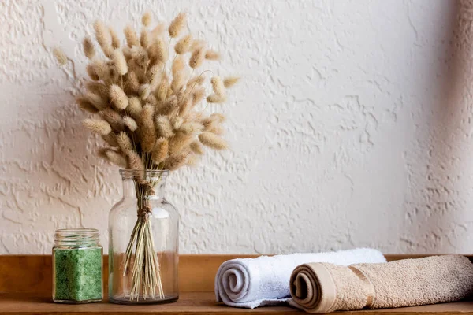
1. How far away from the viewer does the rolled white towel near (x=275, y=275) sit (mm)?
1131 millimeters
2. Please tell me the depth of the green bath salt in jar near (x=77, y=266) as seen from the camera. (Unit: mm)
1138 millimeters
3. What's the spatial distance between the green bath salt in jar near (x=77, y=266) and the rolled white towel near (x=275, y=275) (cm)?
24.8 centimeters
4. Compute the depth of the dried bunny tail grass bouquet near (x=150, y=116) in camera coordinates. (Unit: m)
1.146 meters
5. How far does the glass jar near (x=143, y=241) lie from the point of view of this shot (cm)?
116.3 centimeters
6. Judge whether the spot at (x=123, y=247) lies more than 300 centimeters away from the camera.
no
